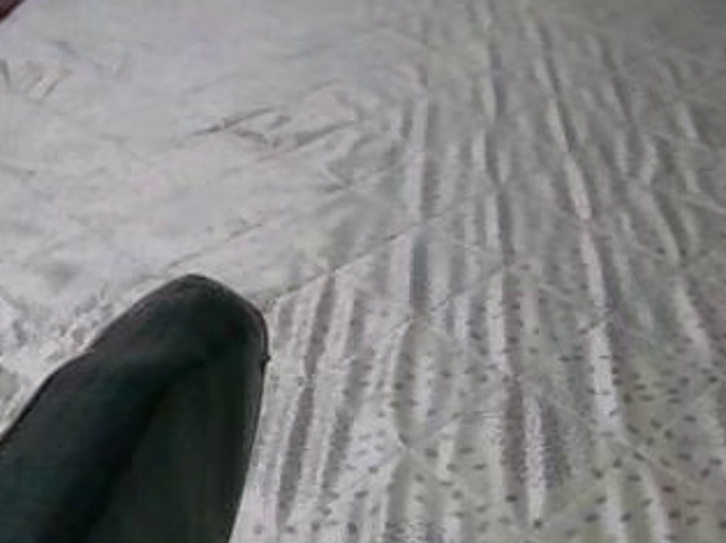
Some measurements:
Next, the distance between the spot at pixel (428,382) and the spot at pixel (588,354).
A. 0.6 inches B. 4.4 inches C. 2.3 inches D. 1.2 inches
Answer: B
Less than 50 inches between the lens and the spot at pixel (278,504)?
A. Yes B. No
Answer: A
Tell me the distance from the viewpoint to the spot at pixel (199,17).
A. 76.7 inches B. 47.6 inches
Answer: B
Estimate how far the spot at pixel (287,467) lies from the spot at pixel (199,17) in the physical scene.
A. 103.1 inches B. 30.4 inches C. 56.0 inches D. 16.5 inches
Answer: B
